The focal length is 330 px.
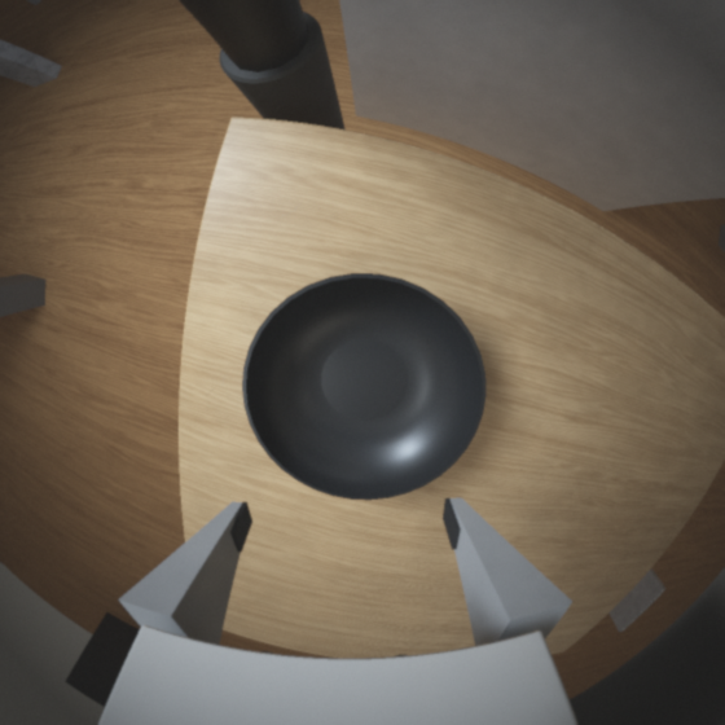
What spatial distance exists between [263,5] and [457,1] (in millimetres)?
366

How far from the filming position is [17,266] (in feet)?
2.90

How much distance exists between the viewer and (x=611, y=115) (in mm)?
353

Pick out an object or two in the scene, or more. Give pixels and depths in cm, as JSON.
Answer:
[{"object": "bowl", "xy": [364, 386], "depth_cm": 27.3}]

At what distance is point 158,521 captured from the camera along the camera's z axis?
1222 millimetres

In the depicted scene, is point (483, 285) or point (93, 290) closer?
point (483, 285)

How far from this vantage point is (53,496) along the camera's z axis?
1278mm

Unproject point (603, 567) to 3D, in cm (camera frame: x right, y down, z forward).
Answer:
(38.4, 32.6, 35.6)

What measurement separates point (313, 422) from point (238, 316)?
0.362ft

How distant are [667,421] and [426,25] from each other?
2.155 ft

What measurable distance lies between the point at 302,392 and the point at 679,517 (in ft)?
2.07

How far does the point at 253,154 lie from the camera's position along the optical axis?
0.732 feet

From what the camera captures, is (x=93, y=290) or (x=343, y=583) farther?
(x=93, y=290)

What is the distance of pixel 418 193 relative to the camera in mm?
230

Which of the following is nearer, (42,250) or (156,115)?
(156,115)

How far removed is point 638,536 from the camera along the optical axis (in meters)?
0.34

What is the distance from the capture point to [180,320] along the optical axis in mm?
944

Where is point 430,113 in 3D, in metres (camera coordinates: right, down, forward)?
(0.165, -0.606, 0.637)
